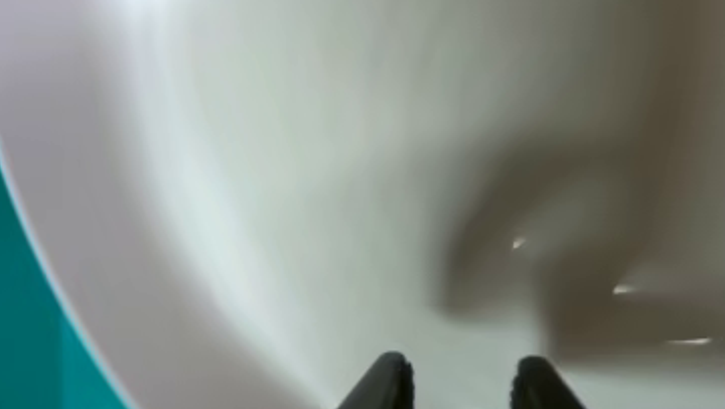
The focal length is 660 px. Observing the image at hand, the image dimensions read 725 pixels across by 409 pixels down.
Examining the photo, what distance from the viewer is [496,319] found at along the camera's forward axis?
0.346 feet

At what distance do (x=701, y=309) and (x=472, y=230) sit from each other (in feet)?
0.12

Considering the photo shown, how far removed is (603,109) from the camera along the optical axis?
0.09 m

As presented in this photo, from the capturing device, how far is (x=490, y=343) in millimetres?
108

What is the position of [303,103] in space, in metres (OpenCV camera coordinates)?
(-0.009, -0.016, 0.104)

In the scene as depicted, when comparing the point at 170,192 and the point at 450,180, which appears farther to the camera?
the point at 170,192

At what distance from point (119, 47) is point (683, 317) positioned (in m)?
0.10

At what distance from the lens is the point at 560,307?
0.328ft

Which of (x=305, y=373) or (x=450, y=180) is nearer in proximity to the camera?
(x=450, y=180)

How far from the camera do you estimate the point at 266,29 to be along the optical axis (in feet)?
0.33

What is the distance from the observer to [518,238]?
0.321ft

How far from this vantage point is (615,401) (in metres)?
0.10

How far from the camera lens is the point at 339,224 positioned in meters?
0.11

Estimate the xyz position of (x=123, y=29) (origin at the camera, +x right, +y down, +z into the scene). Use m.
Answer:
(-0.038, -0.029, 0.111)

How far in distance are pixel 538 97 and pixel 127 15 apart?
68 millimetres

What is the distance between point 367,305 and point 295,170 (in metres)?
0.03

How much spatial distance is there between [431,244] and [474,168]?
0.01 meters

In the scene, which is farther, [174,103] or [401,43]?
[174,103]

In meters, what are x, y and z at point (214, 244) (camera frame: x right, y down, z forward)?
(-0.026, 0.007, 0.123)

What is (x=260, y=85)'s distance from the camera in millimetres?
106

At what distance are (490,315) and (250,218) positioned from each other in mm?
44
